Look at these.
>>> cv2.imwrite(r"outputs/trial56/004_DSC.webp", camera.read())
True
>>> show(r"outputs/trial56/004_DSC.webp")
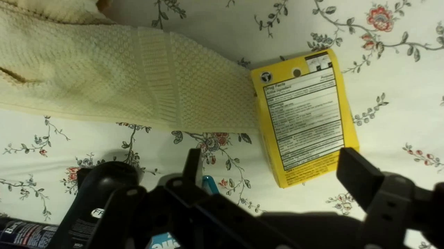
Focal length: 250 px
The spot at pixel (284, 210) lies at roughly 28.2 cm from the camera.
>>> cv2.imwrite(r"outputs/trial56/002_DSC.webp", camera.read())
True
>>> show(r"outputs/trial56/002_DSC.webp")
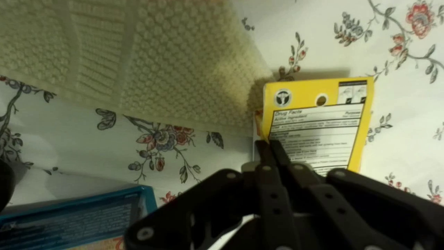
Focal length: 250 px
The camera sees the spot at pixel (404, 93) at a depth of 19.8 cm.
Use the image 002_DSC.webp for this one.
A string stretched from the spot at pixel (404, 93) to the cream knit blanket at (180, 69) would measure 17.5 cm.
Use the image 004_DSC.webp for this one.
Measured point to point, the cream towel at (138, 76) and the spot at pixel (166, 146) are 9.6 cm apart.
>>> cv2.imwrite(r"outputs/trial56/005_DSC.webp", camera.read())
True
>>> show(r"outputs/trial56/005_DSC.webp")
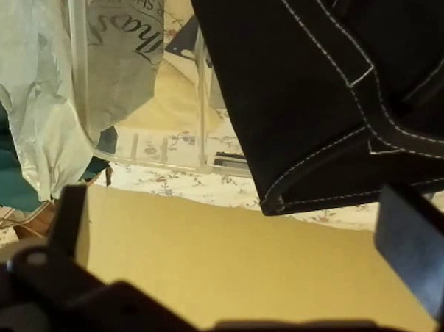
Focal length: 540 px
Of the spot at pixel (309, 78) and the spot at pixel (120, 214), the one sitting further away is the spot at pixel (120, 214).
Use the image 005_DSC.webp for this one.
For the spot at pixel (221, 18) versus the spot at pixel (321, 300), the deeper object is the spot at pixel (321, 300).
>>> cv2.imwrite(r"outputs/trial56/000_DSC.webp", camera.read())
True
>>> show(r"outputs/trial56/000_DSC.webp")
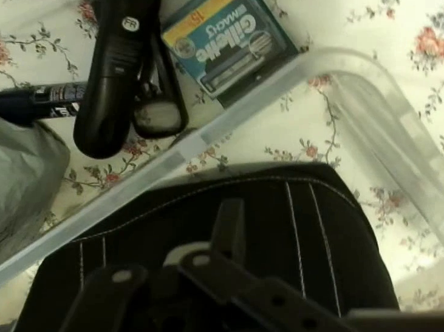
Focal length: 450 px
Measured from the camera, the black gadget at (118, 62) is 44.4 cm away.
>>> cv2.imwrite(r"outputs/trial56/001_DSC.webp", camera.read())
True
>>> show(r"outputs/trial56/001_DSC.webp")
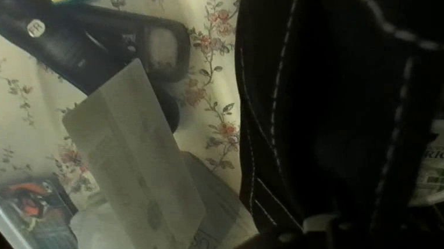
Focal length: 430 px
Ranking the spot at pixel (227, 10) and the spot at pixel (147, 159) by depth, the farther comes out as the spot at pixel (227, 10).
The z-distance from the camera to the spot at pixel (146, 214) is 31.0 cm.
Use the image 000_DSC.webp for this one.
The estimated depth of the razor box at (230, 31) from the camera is 42.6 cm.
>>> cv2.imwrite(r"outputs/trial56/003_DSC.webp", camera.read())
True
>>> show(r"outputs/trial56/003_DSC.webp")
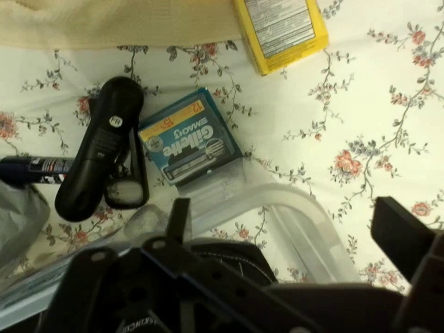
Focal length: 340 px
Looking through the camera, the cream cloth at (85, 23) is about 38.9 cm away.
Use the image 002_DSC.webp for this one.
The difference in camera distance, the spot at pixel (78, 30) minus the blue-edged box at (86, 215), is -5.1 cm.
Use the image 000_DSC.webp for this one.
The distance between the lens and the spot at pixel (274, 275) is 38.4 cm.
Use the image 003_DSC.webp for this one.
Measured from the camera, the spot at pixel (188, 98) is 42.1 cm away.
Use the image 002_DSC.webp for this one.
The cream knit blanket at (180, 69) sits 13.5 cm from the camera.
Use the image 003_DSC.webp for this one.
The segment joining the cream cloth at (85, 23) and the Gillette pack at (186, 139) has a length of 17.5 cm.
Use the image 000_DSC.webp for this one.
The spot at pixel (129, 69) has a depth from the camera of 45.2 cm.
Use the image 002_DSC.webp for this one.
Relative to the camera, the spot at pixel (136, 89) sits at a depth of 14.1 cm.
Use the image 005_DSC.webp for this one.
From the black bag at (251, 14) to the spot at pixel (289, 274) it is 98.3 cm.
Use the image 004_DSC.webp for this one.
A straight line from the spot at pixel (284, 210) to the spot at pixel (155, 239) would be 14.1 cm long.
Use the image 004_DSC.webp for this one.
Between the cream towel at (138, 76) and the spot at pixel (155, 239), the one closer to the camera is the cream towel at (138, 76).
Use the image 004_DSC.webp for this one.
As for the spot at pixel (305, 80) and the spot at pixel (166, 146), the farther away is the spot at pixel (166, 146).
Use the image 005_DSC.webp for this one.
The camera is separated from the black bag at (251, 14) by 42.5 cm.
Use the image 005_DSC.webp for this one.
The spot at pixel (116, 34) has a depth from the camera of 51.0 cm.
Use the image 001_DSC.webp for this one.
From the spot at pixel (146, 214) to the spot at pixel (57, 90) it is 23.1 cm.
